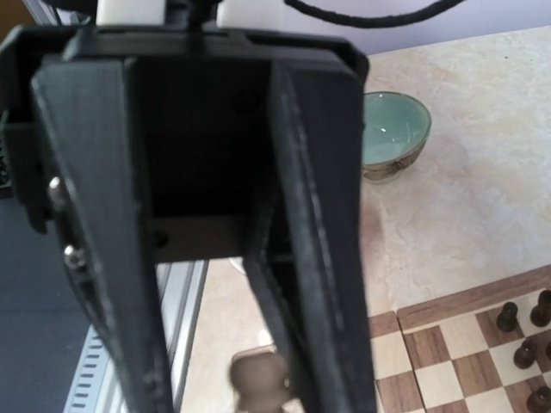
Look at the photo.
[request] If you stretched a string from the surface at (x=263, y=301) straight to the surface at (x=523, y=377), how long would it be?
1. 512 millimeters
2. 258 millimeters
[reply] 2
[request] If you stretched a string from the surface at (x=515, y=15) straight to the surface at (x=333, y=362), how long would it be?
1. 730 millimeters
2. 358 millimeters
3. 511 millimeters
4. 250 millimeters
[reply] 1
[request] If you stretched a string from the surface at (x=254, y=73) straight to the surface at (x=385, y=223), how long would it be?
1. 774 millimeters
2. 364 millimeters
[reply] 2
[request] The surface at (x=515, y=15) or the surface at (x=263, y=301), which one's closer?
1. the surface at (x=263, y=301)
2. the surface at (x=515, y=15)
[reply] 1
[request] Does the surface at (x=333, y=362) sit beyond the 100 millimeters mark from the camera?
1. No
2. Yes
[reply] 1
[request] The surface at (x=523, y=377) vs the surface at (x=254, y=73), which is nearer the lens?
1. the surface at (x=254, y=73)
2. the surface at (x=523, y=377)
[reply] 1
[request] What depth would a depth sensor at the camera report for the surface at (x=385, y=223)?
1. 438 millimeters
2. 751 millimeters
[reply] 1
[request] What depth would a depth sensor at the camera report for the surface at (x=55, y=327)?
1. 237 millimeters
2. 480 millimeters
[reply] 2
